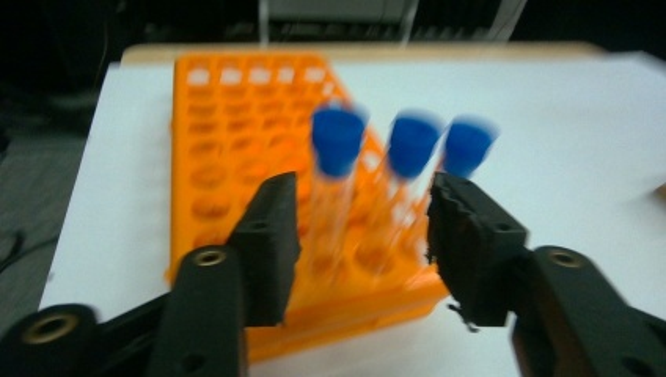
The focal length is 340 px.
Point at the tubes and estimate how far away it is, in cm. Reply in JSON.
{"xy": [413, 145], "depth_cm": 10.8}
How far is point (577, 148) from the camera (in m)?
0.342
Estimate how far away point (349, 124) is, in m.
0.088
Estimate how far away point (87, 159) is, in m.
0.248
